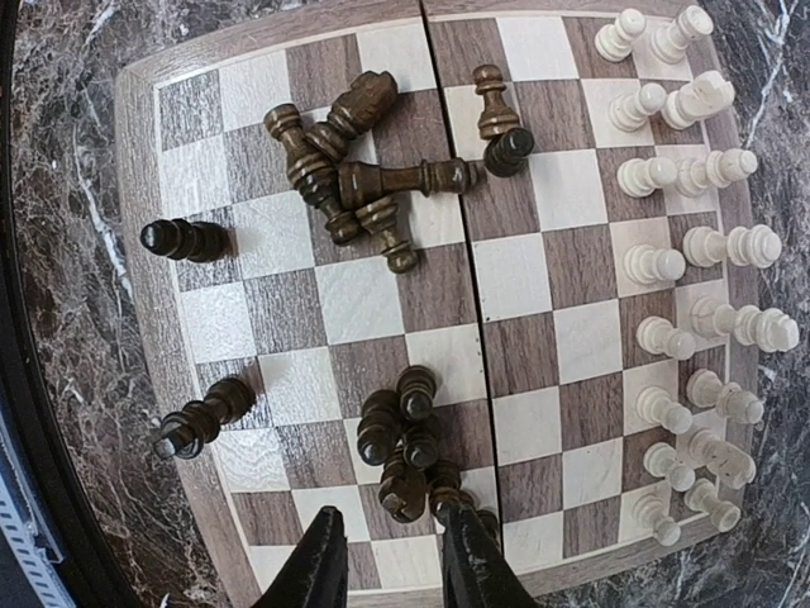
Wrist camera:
Need to align with the board at [519, 304]: what's my horizontal and vertical correction? I need it in cm.
right 4.7 centimetres and up 1.8 centimetres
is it lined up with the small dark pawn at [508, 152] within 4 centimetres or not
Yes or no?
no
What is the depth gap between the gripper fingertips and the board at [519, 304], along the approach direction only? I need it in cm.
8.4 centimetres
Is the gripper going to be short of the small dark pawn at [508, 152] even after moving 20 centimetres in the direction it points? Yes or no?
no
